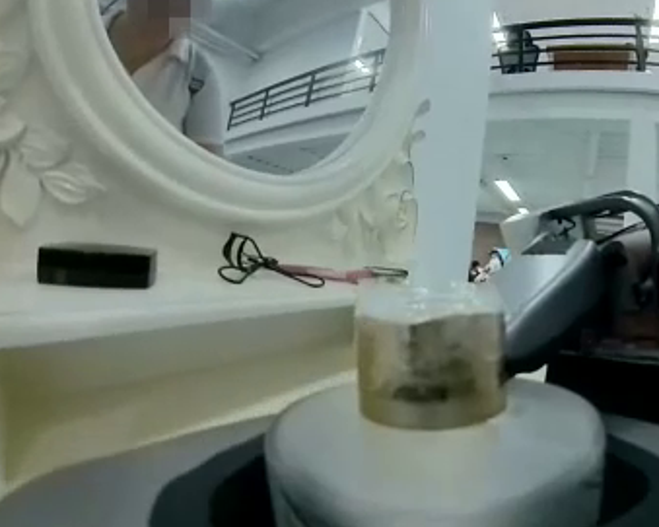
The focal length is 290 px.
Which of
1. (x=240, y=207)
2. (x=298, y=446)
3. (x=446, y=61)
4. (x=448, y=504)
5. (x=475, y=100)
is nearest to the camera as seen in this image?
(x=448, y=504)

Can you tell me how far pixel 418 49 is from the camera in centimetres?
43.7

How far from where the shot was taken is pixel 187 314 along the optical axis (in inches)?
5.91

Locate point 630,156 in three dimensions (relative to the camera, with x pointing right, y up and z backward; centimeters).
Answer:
(242.5, 94.5, -150.7)

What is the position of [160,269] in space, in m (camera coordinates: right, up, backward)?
(-0.122, -0.004, -0.213)

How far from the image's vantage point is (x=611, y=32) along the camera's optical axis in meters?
1.66

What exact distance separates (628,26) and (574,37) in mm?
645

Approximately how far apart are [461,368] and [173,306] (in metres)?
0.13

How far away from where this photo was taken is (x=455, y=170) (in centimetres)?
69.0

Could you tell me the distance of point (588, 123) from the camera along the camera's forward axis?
184.1 centimetres

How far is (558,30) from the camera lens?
208.4 cm

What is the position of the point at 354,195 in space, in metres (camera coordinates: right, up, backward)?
(0.031, 0.089, -0.381)

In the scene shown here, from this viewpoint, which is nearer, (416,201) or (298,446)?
(298,446)

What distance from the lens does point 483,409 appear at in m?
0.07

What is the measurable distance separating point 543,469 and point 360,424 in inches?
2.04

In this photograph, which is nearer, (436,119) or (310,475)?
(310,475)

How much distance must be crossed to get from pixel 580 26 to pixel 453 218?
3612 mm

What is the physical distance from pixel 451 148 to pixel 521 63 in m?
3.15

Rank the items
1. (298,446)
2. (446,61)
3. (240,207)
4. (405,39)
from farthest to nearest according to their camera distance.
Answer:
(446,61)
(405,39)
(240,207)
(298,446)

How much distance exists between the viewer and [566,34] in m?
2.03

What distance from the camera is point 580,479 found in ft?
0.15

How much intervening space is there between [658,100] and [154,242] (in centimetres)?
335.3

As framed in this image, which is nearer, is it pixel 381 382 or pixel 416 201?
pixel 381 382
